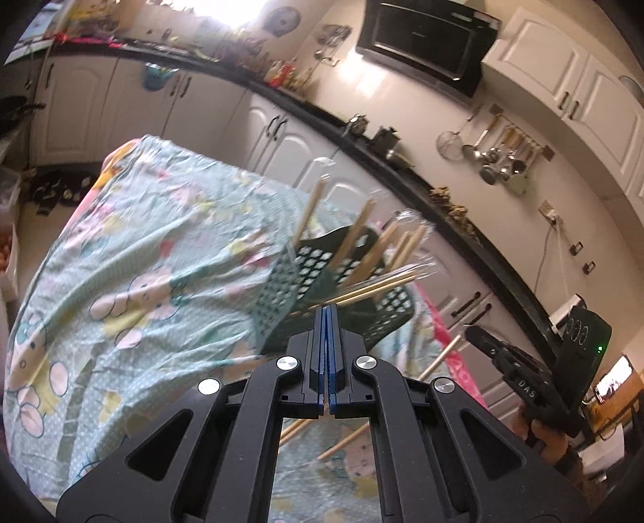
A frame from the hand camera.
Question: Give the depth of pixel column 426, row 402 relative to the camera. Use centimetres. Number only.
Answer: 6.4

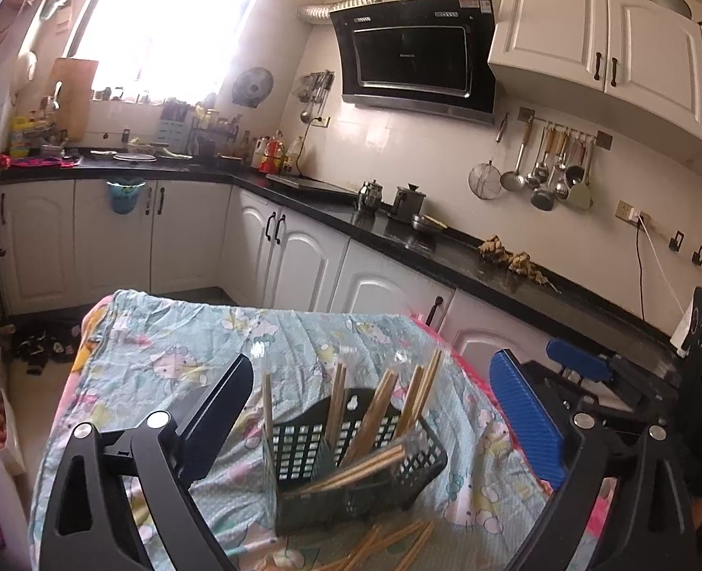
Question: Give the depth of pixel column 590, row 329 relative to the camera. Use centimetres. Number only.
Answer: 60.9

